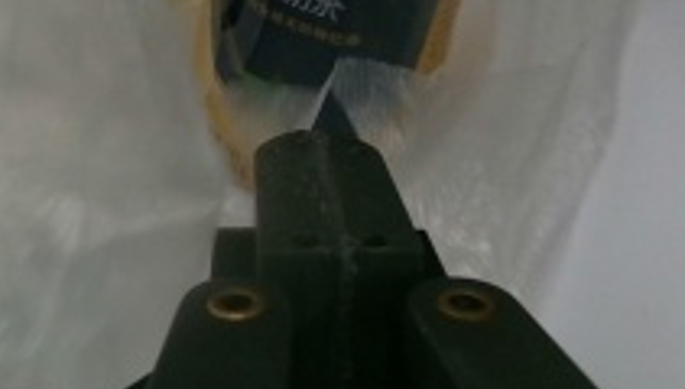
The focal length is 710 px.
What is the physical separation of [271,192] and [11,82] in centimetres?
13.3

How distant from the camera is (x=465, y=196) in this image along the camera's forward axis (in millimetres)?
208

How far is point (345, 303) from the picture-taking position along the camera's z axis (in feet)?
0.269

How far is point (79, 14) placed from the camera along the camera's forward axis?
20.3 centimetres

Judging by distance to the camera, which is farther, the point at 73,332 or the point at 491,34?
the point at 491,34

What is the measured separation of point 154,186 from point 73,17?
0.202 ft

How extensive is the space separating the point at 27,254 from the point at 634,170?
17.1 cm

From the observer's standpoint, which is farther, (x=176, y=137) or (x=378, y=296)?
(x=176, y=137)

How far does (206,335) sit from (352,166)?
0.142 feet

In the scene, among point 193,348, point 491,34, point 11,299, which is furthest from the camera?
point 491,34

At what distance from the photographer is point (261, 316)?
0.233ft

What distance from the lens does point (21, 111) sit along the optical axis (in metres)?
0.188

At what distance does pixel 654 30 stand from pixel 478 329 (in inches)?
8.12

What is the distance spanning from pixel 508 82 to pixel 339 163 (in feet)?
0.447

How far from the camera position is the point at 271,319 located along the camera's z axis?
0.232ft

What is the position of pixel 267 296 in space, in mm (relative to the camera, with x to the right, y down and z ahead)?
(-8, 11, 74)

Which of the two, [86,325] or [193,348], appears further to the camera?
[86,325]

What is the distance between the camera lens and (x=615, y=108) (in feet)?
0.742

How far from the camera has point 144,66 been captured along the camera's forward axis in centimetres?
19.8

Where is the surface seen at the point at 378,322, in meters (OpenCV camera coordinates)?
(0.004, 0.014, 0.082)

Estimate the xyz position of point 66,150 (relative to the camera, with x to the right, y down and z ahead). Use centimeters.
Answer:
(-7.6, -1.2, 18.5)

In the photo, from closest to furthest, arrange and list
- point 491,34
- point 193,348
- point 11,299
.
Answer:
point 193,348 → point 11,299 → point 491,34

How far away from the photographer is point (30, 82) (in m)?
0.191
